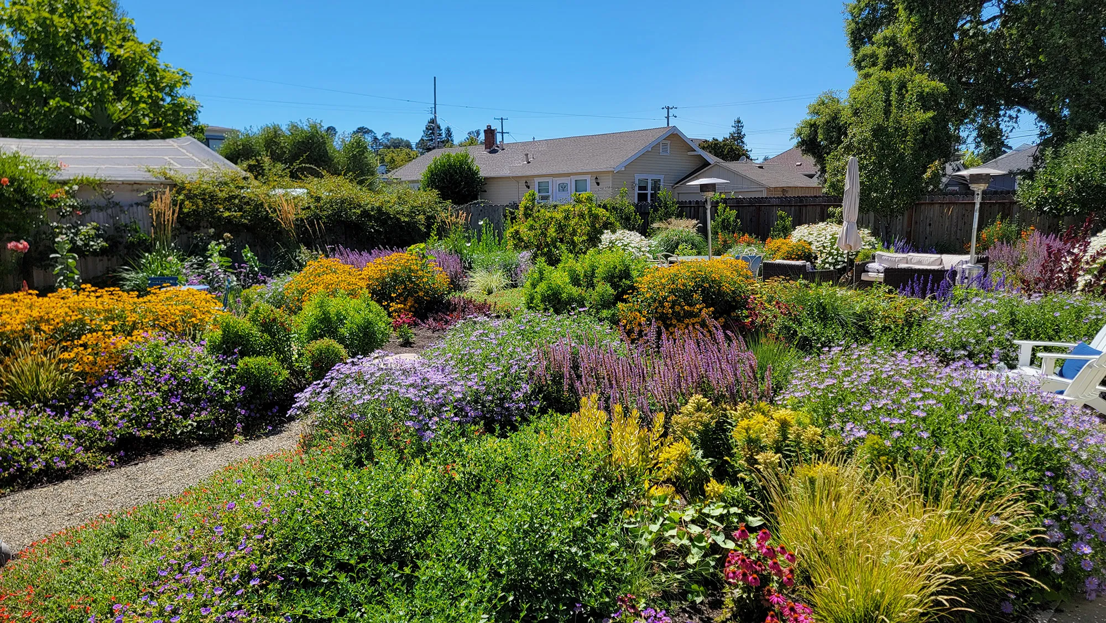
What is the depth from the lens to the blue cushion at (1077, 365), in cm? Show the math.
Opposite edges: (1059, 376), (1091, 346)
Physical span across the line of sight ≈ 35.7 cm
Span in pixels = sqrt((1091 - 1059)^2 + (376 - 346)^2) = 44 px
Focal length ≈ 590 px
Distance = focal length * physical span / span in pixels = 590 * 35.7 / 44 = 478.7 cm
